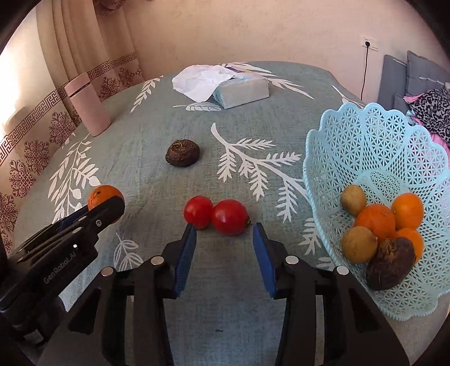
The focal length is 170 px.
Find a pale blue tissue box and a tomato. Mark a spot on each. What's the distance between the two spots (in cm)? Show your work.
Pale blue tissue box: at (232, 93), depth ≈ 25.1 cm
Tomato: at (199, 207), depth ≈ 13.7 cm
Difference in the image plane ≈ 16.9 cm
Depth difference = 25.1 − 13.7 = 11.4 cm
Total distance = √(difference in the image plane² + depth difference²) = √(16.9² + 11.4²) = 20.4 cm
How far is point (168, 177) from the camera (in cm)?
19.6
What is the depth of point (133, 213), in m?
0.172
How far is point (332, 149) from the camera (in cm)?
14.6
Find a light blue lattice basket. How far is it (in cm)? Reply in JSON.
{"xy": [335, 163], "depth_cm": 14.5}
